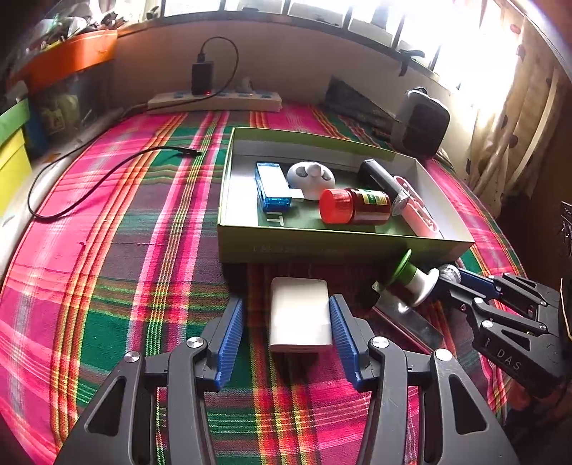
the spot at pixel 341,422 depth (from camera) ... 3.6 in.
proximity winner the spot at pixel 264,412 vs the spot at pixel 211,264 ... The spot at pixel 264,412.
nearest to cam (the spot at pixel 128,127|the spot at pixel 298,240) ... The spot at pixel 298,240.
direct distance the spot at pixel 211,264–the spot at pixel 306,303 ... 2.7 in.
camera range gap the spot at pixel 136,134 over the spot at pixel 306,303 ... 5.2 in.
the spot at pixel 341,422 to the spot at pixel 128,127 straight line ... 17.8 in.
